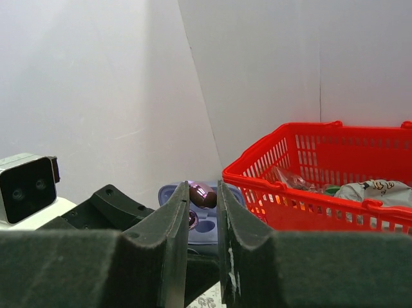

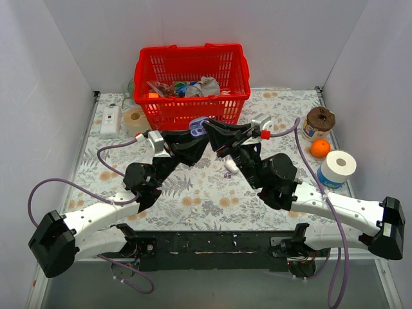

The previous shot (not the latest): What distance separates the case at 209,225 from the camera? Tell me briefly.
The depth of the case at 209,225 is 163 mm.

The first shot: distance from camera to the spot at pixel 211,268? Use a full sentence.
The z-distance from the camera to the spot at pixel 211,268 is 148 mm.

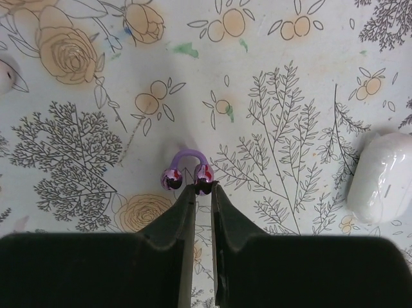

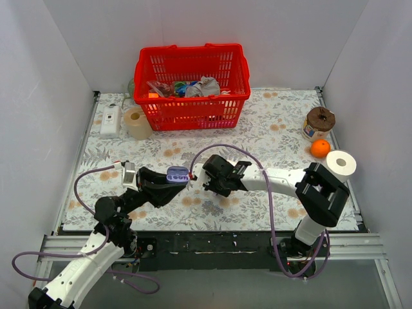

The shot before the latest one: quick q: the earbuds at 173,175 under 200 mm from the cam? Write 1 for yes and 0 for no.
1

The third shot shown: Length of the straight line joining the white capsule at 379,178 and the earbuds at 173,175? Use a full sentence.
The direct distance between the white capsule at 379,178 and the earbuds at 173,175 works out to 129 mm.

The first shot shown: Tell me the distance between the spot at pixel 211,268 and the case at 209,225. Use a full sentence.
The spot at pixel 211,268 and the case at 209,225 sit about 26 mm from each other.

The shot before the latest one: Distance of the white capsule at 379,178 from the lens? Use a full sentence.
The distance between the lens and the white capsule at 379,178 is 158 mm.

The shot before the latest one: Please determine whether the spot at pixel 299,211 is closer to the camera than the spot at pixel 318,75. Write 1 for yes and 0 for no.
0

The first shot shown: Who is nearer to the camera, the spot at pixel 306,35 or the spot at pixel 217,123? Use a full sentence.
In the comparison between the spot at pixel 306,35 and the spot at pixel 217,123, the closer to the camera is the spot at pixel 306,35.

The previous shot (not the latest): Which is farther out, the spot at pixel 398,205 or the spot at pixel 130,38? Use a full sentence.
Checking the spot at pixel 398,205 against the spot at pixel 130,38, the farther from the camera turns out to be the spot at pixel 398,205.

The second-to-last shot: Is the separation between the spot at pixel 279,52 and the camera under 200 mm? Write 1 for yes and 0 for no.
1

